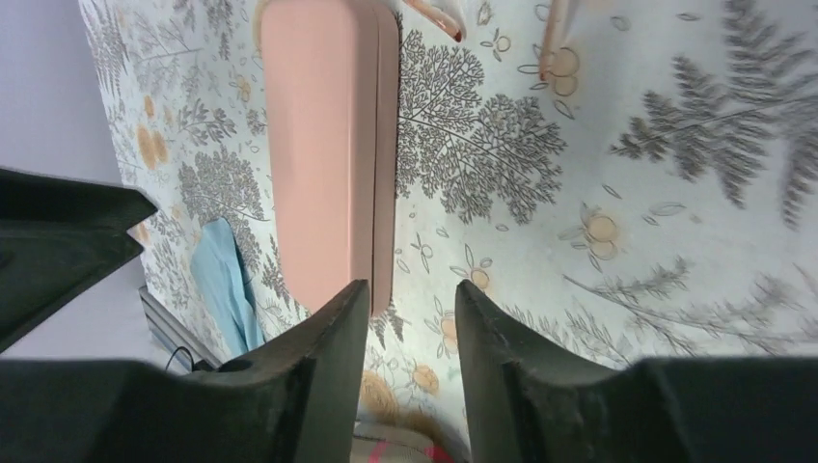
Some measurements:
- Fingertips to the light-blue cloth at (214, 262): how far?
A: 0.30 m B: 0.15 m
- A
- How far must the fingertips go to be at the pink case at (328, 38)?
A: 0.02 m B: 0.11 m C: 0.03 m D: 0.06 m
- B
